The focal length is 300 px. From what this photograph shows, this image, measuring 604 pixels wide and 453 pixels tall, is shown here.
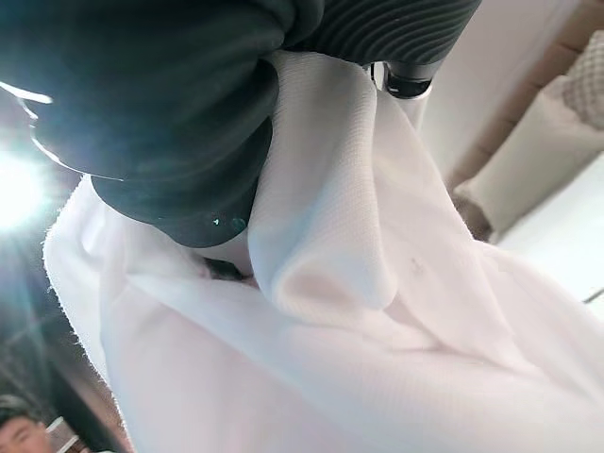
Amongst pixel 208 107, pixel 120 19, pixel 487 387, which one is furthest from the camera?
pixel 487 387

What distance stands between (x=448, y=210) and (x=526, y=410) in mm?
62

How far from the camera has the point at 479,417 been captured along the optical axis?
3.40 inches

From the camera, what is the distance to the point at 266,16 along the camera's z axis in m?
0.046

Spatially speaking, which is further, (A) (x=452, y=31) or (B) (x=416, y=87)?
(B) (x=416, y=87)

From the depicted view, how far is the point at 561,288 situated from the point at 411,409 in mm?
77

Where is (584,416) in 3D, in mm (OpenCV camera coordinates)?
(84, 51, 84)

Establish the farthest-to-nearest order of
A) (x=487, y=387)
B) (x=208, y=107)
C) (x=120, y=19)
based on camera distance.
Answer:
(x=487, y=387)
(x=208, y=107)
(x=120, y=19)

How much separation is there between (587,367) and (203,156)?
12.3 centimetres

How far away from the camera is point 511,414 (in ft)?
0.285

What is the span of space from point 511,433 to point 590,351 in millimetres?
37

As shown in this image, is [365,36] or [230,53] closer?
[230,53]

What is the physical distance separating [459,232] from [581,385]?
0.057 m

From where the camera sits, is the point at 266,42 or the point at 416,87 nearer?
the point at 266,42

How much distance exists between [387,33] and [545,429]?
0.117m

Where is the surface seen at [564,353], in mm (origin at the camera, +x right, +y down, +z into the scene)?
(85, 35, 93)

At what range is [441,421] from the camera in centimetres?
8.6

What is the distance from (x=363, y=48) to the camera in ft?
0.242

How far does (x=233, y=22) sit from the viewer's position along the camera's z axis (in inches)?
1.65

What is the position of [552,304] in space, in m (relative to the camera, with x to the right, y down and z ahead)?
(0.089, 0.022, 0.102)

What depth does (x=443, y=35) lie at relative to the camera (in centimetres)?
7.3

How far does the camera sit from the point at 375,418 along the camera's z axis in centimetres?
9.0

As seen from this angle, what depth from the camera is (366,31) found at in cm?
6.9
